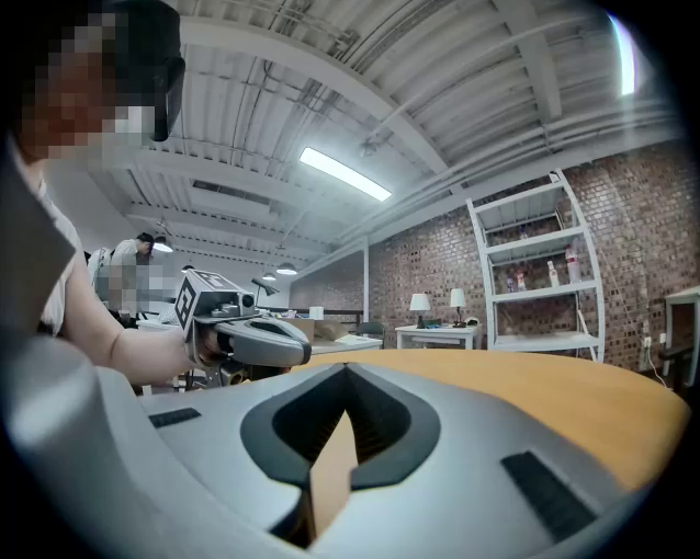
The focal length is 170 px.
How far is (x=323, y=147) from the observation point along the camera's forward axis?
1.770 m

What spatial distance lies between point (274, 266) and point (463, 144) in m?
5.413

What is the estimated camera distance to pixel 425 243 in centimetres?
241.1

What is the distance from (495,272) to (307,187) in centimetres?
296.4

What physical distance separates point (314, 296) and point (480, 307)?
4222 mm

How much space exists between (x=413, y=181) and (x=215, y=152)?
294.2cm

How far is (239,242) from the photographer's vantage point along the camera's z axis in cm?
418.8

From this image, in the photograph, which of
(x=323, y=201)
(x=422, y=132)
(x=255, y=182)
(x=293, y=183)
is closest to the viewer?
(x=422, y=132)

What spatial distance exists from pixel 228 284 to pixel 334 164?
5.612 feet

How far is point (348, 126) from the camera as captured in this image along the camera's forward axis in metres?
1.491

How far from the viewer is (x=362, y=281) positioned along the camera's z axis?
135.45 inches

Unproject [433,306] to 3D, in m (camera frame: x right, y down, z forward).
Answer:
(1.190, 0.383, 2.190)

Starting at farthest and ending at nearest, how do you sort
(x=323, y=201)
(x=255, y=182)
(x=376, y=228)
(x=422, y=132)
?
(x=376, y=228) > (x=323, y=201) > (x=255, y=182) > (x=422, y=132)

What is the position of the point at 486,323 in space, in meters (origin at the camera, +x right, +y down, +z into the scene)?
(1.611, 0.528, 1.598)

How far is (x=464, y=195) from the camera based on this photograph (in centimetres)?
193.8

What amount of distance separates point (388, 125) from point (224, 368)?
1.966 metres

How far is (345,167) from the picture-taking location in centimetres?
149.7

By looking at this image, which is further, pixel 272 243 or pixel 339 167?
pixel 272 243

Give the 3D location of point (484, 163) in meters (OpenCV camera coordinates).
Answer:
(1.642, -1.408, 1.435)

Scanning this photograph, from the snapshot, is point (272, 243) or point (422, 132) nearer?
point (422, 132)

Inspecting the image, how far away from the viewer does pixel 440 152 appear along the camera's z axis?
1603 mm

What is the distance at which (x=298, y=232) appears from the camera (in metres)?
3.977

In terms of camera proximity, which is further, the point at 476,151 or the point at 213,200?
the point at 213,200
